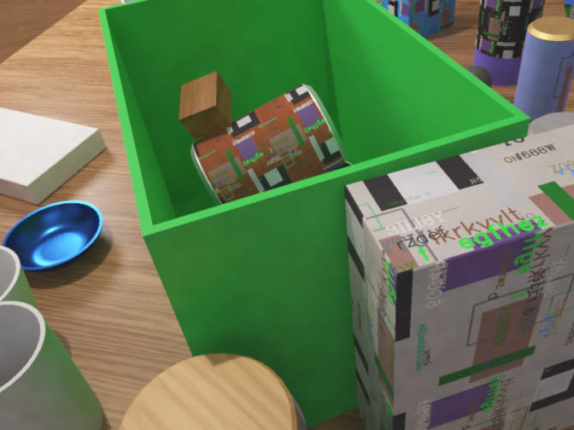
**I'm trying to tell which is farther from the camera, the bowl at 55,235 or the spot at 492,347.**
the bowl at 55,235

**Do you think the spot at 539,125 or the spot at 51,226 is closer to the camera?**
the spot at 539,125

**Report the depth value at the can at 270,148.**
41.6 centimeters

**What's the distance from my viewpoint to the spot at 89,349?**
47.6 centimeters

